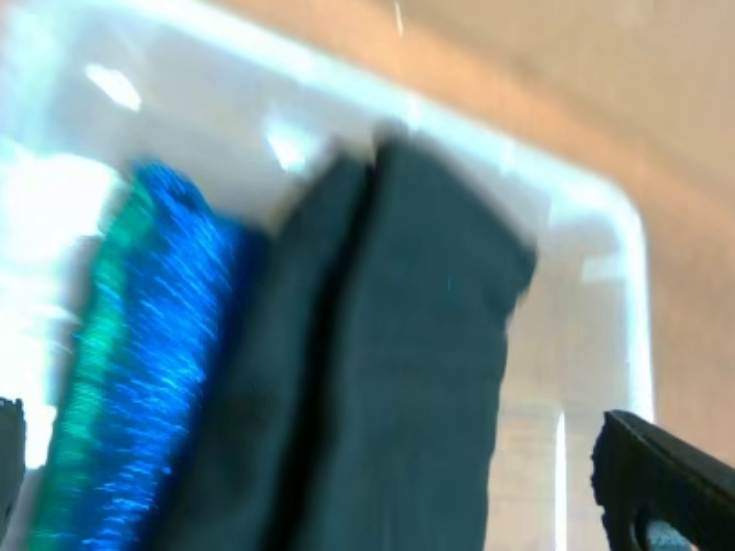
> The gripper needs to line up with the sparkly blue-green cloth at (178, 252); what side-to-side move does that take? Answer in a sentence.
Laterally, the sparkly blue-green cloth at (178, 252) lies away from the gripper tips by 5.9cm to the left.
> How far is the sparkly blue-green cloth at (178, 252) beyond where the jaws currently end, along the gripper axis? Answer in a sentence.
Ignoring sideways offset, the sparkly blue-green cloth at (178, 252) is ahead of the fingertips along the tool axis by 16.7cm.
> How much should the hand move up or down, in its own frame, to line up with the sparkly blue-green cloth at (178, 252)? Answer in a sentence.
The gripper's vertical error to the sparkly blue-green cloth at (178, 252), expressed in its own frame, is 5.8cm down.
